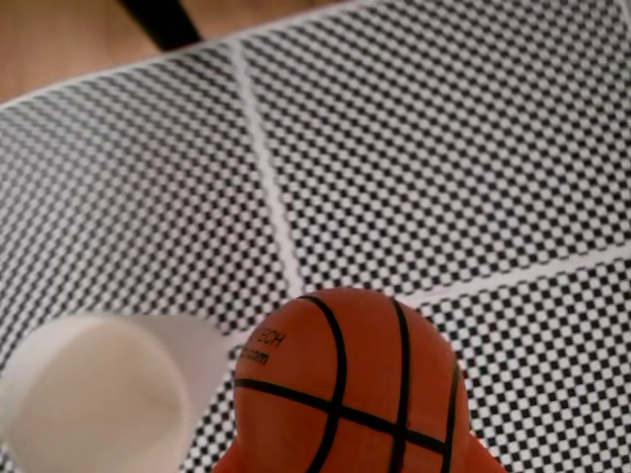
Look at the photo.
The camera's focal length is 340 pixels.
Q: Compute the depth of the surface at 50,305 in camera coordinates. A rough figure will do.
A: 10 inches
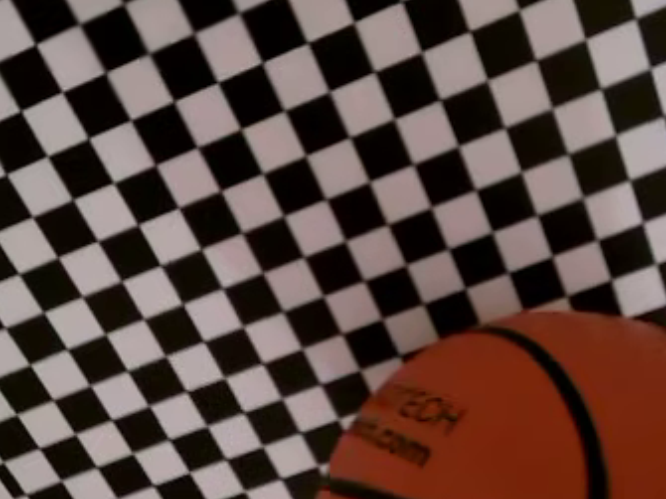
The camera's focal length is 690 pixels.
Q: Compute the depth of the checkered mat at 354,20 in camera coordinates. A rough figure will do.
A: 3 inches
